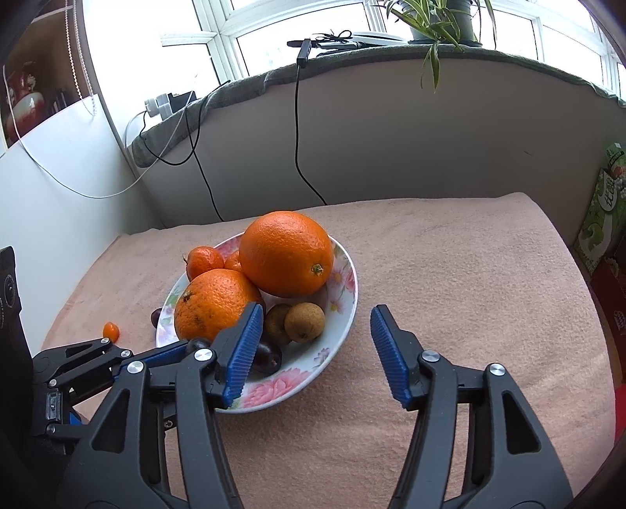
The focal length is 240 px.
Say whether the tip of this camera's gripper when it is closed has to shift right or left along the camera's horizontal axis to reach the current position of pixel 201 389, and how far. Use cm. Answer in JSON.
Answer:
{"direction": "left", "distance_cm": 3.6}

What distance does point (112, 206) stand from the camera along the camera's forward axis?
45.7 cm

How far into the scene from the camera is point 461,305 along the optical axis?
0.509ft

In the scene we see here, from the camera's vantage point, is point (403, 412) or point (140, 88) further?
point (140, 88)

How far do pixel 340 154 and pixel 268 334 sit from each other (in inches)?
12.80

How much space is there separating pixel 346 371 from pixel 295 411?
4.5 centimetres

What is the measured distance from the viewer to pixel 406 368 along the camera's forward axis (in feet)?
0.23

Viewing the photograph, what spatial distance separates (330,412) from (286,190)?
39.3 centimetres

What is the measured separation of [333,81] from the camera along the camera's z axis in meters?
0.31

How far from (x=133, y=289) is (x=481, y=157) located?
0.61 m

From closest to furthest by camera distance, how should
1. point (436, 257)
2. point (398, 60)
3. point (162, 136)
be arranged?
point (436, 257), point (398, 60), point (162, 136)

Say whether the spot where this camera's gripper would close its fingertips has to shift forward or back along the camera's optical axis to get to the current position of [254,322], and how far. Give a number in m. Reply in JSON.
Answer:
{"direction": "back", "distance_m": 0.025}

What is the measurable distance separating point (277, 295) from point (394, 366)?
108 mm

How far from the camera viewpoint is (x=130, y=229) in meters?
0.51

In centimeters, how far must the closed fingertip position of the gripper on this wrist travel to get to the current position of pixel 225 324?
5.9

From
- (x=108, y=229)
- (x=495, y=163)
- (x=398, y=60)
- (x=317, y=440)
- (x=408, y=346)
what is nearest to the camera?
(x=408, y=346)

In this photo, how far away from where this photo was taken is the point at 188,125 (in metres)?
0.39

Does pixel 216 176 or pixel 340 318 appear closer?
pixel 340 318

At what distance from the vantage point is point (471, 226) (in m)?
0.21

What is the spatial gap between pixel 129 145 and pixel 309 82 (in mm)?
507

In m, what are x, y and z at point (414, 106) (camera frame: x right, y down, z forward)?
(0.156, -0.219, 0.308)

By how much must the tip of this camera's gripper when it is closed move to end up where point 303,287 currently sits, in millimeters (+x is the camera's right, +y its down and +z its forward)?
(-8, -10, 29)

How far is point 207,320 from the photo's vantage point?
13.7 centimetres

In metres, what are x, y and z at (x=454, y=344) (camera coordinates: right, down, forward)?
(0.097, 0.067, 0.136)

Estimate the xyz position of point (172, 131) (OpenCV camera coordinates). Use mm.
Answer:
(-302, -246, 405)

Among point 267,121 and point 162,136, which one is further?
point 162,136

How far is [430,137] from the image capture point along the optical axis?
1.093 ft
